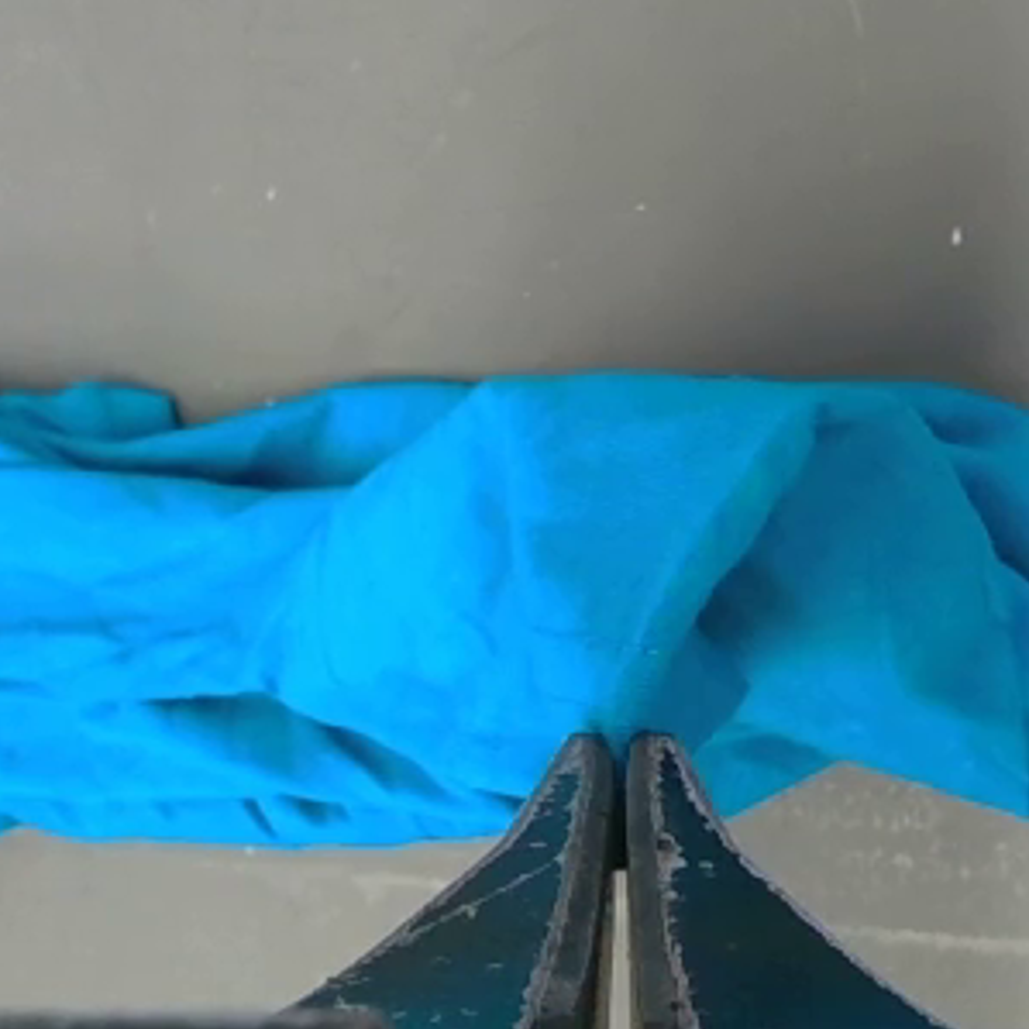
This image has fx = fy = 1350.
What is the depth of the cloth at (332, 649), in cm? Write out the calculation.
True size ≈ 10.5 cm
Edge pixels: (328, 841), (338, 387)
Apparent size = √((338 − 328)² + (841 − 387)²) = 454 px
Distance = focal length × true size / apparent size = 1350 × 10.5 / 454 = 31.2 cm
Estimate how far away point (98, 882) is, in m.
0.38
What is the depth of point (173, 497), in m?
0.30
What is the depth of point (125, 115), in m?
0.34
